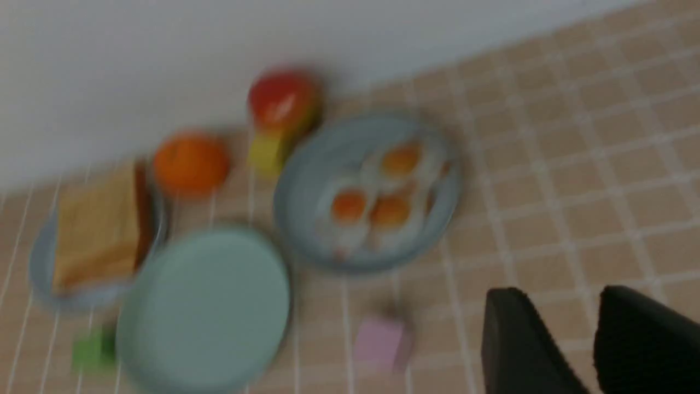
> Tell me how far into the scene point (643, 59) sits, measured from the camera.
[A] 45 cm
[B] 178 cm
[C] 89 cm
A
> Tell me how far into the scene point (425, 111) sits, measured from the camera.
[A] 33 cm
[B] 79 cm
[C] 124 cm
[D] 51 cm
D
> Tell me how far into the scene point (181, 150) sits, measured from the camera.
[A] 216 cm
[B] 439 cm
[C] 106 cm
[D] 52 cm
D
